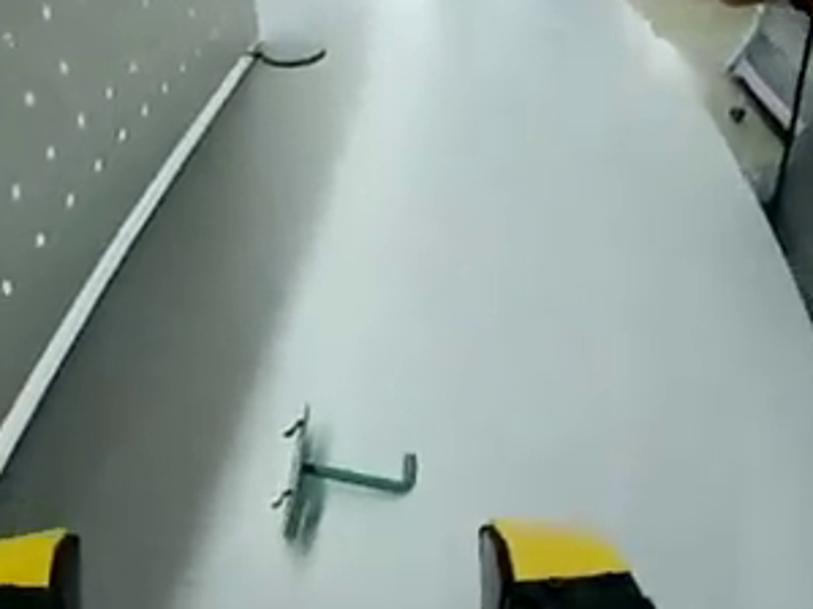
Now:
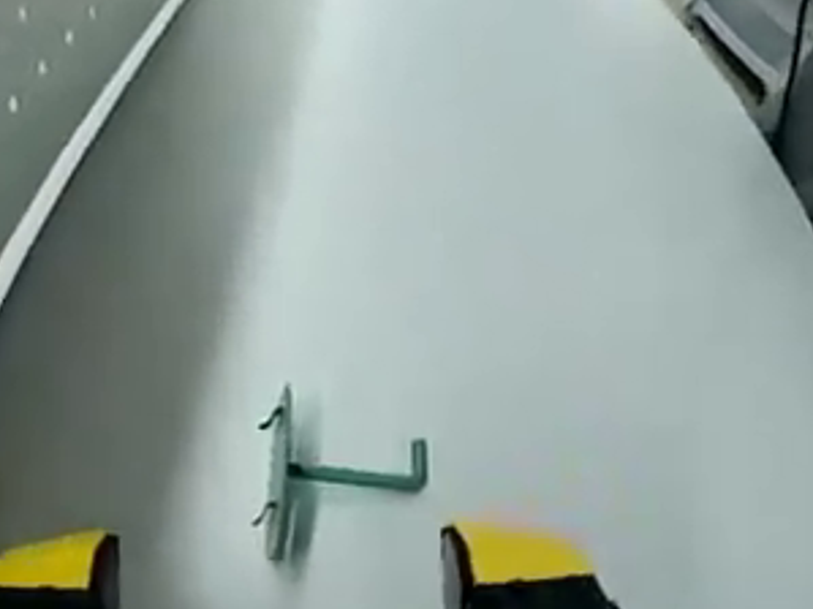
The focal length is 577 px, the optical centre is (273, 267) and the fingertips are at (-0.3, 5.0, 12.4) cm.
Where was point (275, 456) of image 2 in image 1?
[294, 459]
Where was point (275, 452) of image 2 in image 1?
[295, 456]
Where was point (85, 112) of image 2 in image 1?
[150, 181]
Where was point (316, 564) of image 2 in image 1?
[324, 553]
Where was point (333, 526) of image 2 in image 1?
[338, 520]
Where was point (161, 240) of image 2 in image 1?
[214, 288]
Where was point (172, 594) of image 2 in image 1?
[206, 582]
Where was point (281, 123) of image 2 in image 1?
[327, 186]
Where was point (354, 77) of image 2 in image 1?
[393, 148]
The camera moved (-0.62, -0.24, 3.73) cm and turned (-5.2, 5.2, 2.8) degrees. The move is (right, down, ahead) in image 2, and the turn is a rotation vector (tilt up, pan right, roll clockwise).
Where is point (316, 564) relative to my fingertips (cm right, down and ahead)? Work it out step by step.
In image 1: (324, 553)
Lens distortion: significant, but it mostly cancels in the depth
With the camera's turn undone = (324, 553) rotated by (5.2, -5.2, -2.8) degrees = (283, 488)
Shift in y = 488 − 564 = -76 px
Pixels from centre = 488 − 267 = 221 px
Depth = (focal length × move down − pixels from centre × move ahead) / shift = (577 × (-0.24) − 221 × 3.73) / (-76) = (-138.48 − 824.33) / (-76) = -962.81 / (-76) = 12.7 cm
Right of the camera ≈ 1.0 cm
Down from the camera ≈ 7.2 cm
From the fingertips = (right, down, depth) − fingertips = (1.0, 7.2, 12.7) − (-0.3, 5.0, 12.4) = (1.3, 2.2, 0.3) cm
Would the fingertips close on that exact spot? no
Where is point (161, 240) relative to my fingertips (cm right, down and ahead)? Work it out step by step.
In image 1: (214, 288)
Lens distortion: small
With the camera's turn undone = (214, 288) rotated by (5.2, -5.2, -2.8) degrees = (160, 240)
Shift in x = 160 − 161 = -1 px, too small to triangulate
Depth ≈ 21.0 cm
Right of the camera = (x − centre x) × depth / focal length = (161 − 273) × 21.0 / 577 = -4.1 cm
Down from the camera = (y − centre y) × depth / focal length = (240 − 267) × 21.0 / 577 = -1.0 cm
From the fingertips = (right, down, depth) − fingertips = (-4.1, -1.0, 21.0) − (-0.3, 5.0, 12.4) = (-3.8, -6.0, 8.6) cm
Would the fingertips close on that exact spot? no
